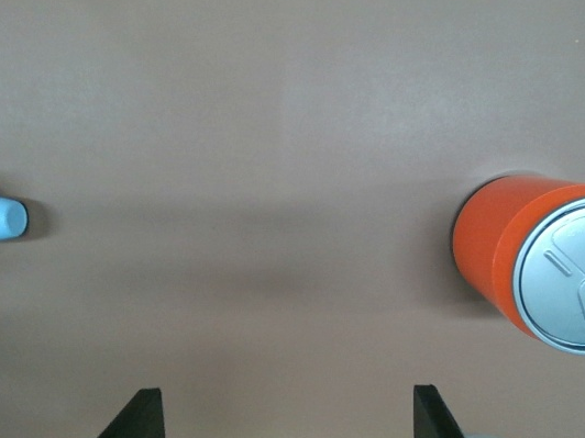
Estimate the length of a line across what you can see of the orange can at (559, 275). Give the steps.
Actual size: about 17.7 cm
Opposite edges: (559, 180), (559, 348)
Size in pixels = 348 - 180 = 168 px
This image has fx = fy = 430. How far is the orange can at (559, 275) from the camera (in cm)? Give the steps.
Depth = focal length * actual size / size in pixels = 430 * 17.7 / 168 = 45.3 cm
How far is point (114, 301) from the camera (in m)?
0.676
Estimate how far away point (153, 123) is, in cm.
61.3
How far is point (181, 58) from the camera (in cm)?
59.1
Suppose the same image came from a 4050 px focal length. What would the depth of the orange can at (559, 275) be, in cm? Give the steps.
Depth = focal length * actual size / size in pixels = 4050 * 17.7 / 168 = 426.7 cm
